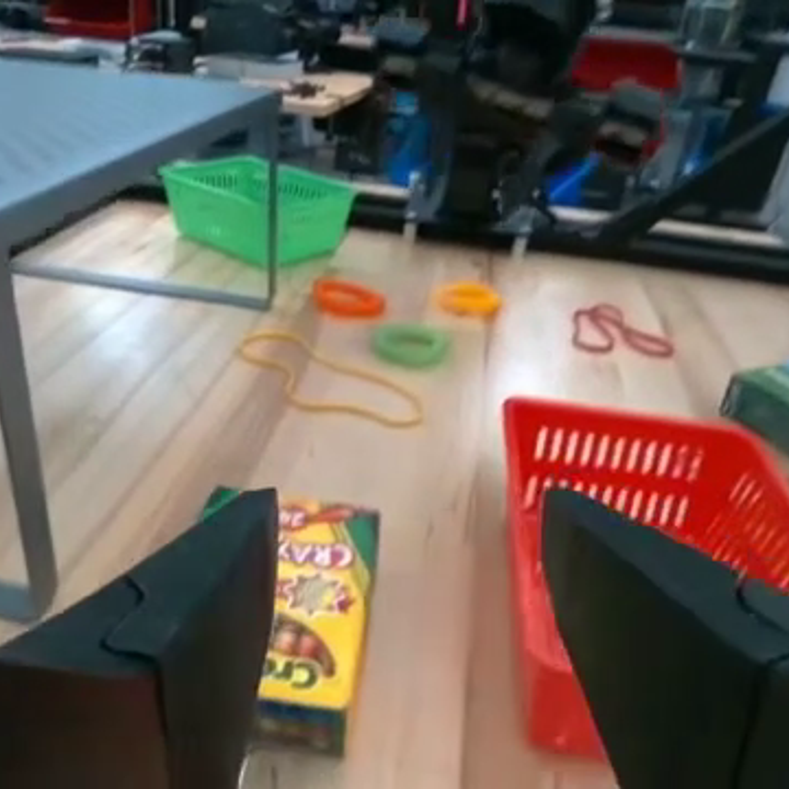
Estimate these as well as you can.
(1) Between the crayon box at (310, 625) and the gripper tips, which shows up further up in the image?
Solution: the gripper tips
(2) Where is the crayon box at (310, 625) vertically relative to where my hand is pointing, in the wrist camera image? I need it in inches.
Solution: down by 4.0
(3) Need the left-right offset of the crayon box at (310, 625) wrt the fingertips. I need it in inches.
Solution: left by 1.0
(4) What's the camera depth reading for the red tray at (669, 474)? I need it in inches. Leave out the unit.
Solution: 12.9
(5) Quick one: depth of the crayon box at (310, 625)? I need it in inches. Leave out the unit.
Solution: 9.6
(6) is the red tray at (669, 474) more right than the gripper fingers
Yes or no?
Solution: yes
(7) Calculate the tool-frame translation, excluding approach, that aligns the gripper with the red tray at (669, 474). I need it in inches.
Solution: right by 5.4, then down by 3.5
